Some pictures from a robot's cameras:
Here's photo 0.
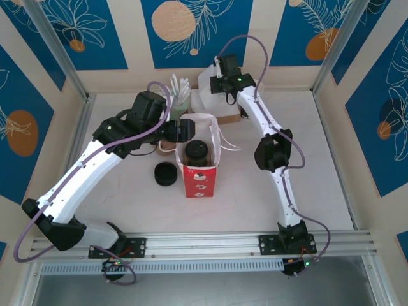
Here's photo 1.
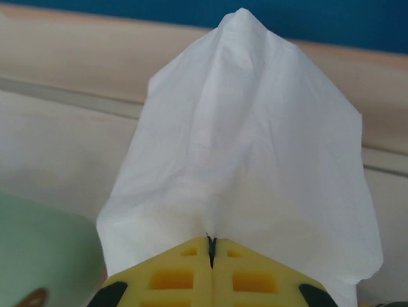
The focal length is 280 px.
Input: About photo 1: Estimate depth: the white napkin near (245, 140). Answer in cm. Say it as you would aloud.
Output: Thirteen centimetres
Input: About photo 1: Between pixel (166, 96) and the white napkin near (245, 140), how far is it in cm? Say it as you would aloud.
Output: Six centimetres
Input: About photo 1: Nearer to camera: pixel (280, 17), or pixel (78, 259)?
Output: Pixel (280, 17)
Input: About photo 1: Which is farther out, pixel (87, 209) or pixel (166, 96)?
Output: Pixel (87, 209)
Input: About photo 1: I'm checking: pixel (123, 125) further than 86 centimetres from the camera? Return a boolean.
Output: False
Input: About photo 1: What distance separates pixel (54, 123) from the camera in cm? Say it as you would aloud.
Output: Thirty-six centimetres
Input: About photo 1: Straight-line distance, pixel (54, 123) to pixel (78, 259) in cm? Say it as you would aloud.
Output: Twenty-one centimetres
